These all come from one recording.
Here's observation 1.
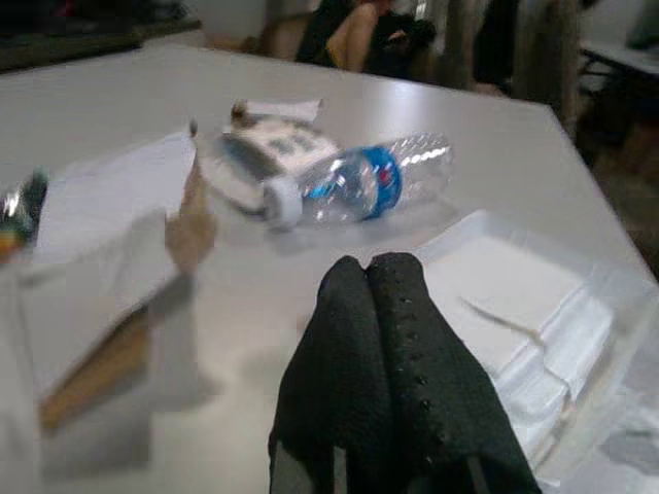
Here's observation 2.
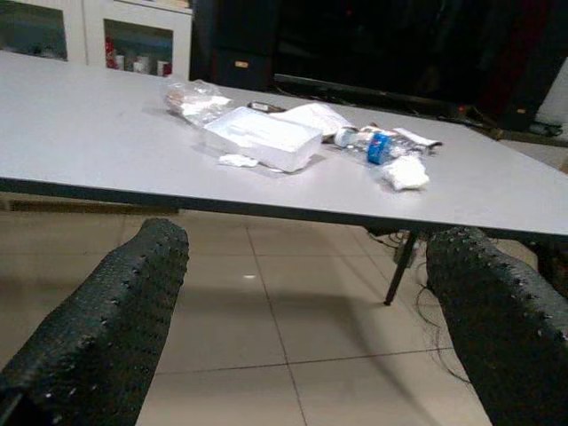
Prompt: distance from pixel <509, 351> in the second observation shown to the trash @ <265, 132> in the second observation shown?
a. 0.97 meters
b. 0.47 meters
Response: b

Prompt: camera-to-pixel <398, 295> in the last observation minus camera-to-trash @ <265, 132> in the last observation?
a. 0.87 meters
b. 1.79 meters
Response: a

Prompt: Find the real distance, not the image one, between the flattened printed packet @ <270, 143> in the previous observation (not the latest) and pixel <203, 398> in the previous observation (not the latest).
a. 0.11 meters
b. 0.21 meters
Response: b

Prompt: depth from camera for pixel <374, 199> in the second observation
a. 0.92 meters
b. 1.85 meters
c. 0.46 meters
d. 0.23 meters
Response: c

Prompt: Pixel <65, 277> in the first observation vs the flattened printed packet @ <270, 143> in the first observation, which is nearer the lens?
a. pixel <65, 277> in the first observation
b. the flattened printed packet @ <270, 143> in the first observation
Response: a

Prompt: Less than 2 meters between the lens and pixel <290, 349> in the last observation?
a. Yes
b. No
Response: a

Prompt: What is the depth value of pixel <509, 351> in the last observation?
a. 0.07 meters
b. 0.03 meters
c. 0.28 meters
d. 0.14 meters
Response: a

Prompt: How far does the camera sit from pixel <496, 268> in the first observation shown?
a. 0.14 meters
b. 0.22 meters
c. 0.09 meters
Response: b

